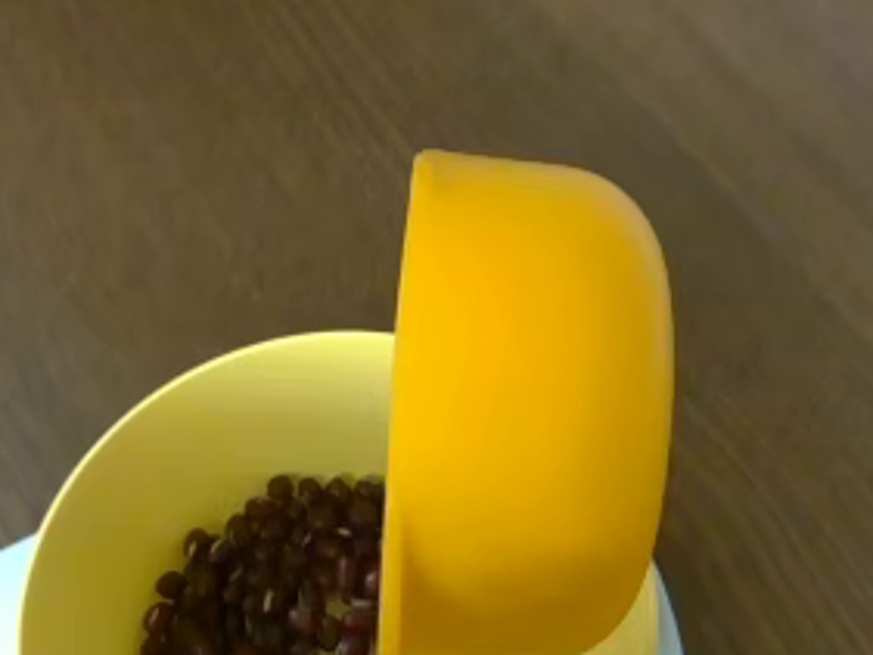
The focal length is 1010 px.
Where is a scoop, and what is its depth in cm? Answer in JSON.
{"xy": [532, 336], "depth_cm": 10.2}
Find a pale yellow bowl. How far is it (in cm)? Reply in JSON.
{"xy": [278, 411], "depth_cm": 22.7}
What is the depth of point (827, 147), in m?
0.360
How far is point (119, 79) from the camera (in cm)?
38.3
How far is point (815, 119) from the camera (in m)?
0.367
